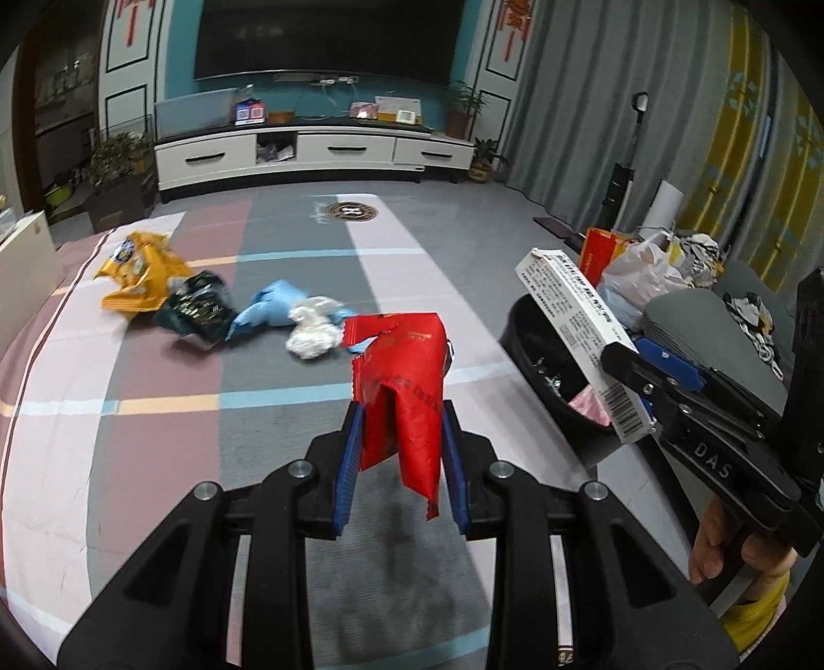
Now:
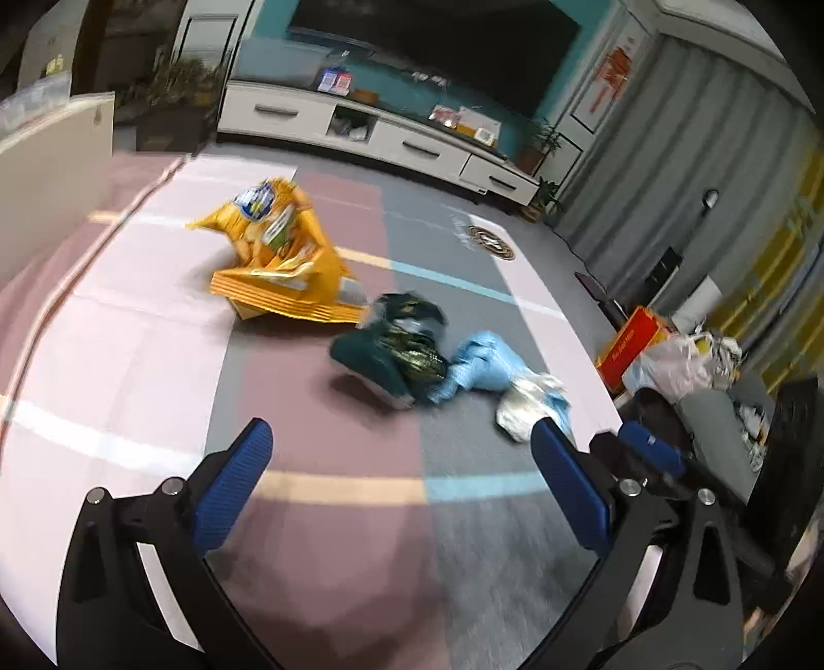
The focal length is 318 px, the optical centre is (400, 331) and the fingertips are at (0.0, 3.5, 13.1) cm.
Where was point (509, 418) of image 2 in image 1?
[293, 342]
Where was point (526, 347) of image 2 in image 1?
[353, 286]
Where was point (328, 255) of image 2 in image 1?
[156, 267]
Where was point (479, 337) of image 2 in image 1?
[269, 287]
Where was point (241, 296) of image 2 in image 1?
[117, 307]
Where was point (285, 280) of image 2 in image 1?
[133, 290]
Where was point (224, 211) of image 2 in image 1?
[106, 263]
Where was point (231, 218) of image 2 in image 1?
[110, 266]
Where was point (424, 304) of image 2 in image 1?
[211, 276]
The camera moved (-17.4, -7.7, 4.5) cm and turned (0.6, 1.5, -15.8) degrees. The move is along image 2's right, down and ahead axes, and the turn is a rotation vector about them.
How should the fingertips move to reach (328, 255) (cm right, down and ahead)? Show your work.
In image 1: (156, 267)
Lens distortion: too large to triangulate
Depth by eye ≈ 18.5 cm
Right of the camera = (x - centre x) · depth / focal length = (328 - 400) · 18.5 / 318 = -4.2 cm
Down from the camera = (y - centre y) · depth / focal length = (255 - 331) · 18.5 / 318 = -4.4 cm
From the fingertips = (right, down, depth) - fingertips = (-4.2, -4.4, 18.5) - (0.0, 3.5, 13.1) = (-4.2, -7.9, 5.4) cm
Between the fingers? no
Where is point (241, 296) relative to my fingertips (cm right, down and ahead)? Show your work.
In image 1: (117, 307)
Lens distortion: too large to triangulate
Depth by eye ≈ 16.2 cm
Right of the camera ≈ -8.9 cm
Down from the camera ≈ -1.9 cm
From the fingertips = (right, down, depth) - fingertips = (-8.9, -1.9, 16.2) - (0.0, 3.5, 13.1) = (-8.9, -5.4, 3.1) cm
Between the fingers? no
